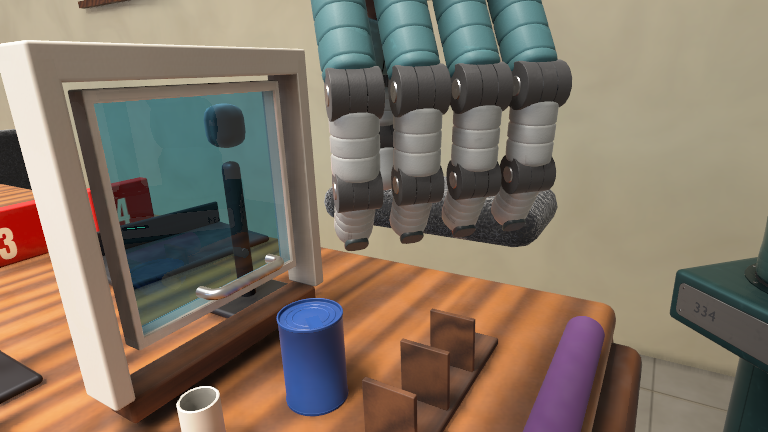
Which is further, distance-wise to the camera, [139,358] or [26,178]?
[26,178]

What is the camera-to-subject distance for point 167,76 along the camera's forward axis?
0.429m

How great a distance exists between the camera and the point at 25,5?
134.04 inches

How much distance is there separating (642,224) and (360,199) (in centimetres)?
179.5

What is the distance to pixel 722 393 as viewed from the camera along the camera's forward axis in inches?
62.51

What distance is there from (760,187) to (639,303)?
561 mm

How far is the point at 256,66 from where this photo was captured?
1.700ft

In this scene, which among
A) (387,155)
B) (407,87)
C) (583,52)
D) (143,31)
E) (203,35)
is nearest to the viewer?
(407,87)

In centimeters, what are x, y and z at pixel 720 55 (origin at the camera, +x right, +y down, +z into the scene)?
(104.7, -50.0, 144.2)

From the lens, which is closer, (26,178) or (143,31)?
(26,178)

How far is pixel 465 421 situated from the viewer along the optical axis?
45.9cm

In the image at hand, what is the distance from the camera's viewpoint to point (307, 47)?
222.7 cm

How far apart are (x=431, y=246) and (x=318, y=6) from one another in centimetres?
204.3

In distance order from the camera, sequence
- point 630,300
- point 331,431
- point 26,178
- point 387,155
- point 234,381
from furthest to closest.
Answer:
point 26,178 > point 630,300 > point 234,381 > point 331,431 > point 387,155

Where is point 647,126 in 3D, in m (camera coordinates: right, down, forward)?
(0.907, -0.308, 1.594)

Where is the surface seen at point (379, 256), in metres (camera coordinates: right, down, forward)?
(-0.023, 0.206, 2.350)

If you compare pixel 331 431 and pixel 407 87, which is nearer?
pixel 407 87

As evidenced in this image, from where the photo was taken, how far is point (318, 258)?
0.659 m

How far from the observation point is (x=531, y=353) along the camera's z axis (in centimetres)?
56.4

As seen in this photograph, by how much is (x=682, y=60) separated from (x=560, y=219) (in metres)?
0.671

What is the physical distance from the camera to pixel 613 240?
1752 mm

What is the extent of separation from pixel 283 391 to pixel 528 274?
162.3 centimetres

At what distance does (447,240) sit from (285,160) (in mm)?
1592
